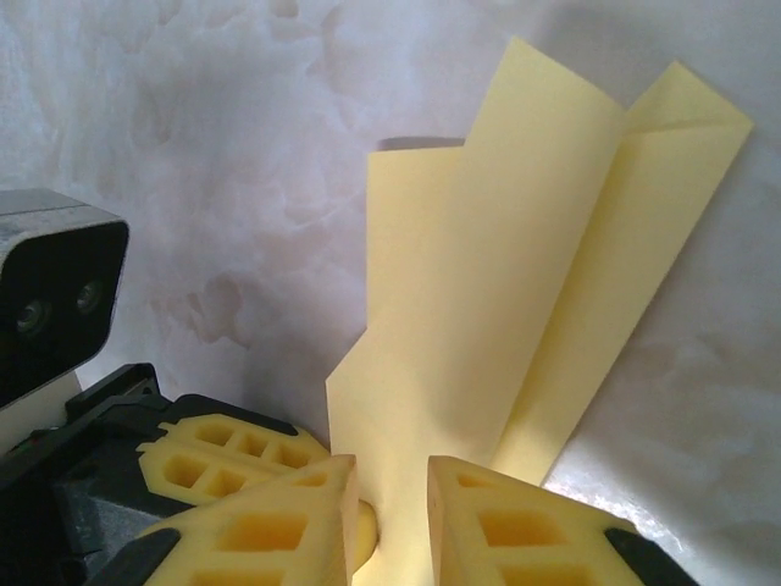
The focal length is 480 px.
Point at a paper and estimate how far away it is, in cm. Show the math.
Position in the image: (424, 387)
Edge pixels: (369, 500), (576, 75)
Apparent size = √((576 - 369)² + (500 - 75)²) = 473 px
True size ≈ 11.8 cm
Depth = focal length · true size / apparent size = 480 · 11.8 / 473 = 12.0 cm
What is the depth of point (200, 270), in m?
0.193
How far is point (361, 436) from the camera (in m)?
0.139
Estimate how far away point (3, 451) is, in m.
0.129
